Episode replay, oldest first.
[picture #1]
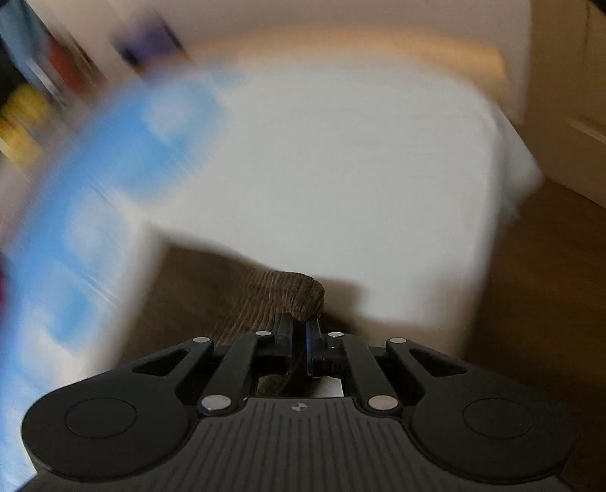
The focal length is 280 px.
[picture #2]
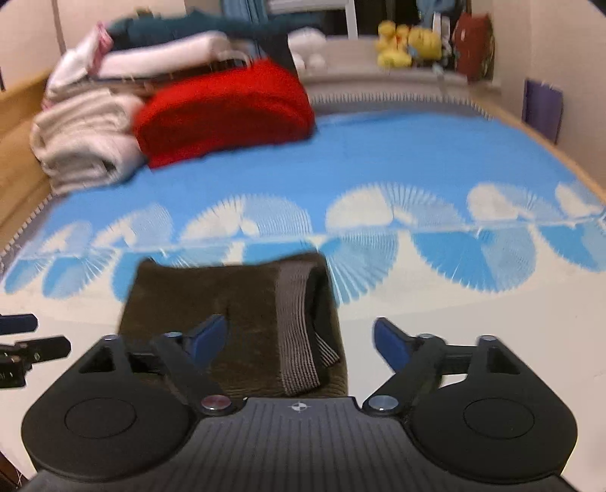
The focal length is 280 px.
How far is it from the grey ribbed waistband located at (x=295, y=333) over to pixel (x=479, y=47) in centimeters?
145.2

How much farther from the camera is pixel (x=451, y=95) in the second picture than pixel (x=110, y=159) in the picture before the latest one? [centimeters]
52.6

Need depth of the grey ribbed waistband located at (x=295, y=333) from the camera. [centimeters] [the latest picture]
28.3

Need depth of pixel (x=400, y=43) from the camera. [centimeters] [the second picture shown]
102.9

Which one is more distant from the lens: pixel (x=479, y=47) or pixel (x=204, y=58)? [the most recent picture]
pixel (x=479, y=47)

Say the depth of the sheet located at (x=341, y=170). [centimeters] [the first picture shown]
27.3

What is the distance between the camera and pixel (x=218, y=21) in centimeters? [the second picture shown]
70.6

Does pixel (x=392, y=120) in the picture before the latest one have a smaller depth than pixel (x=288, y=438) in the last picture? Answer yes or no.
No

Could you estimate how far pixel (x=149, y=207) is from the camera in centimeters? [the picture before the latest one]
38.4

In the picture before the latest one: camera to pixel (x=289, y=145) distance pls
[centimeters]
31.8

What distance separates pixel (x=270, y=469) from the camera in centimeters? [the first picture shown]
3.9

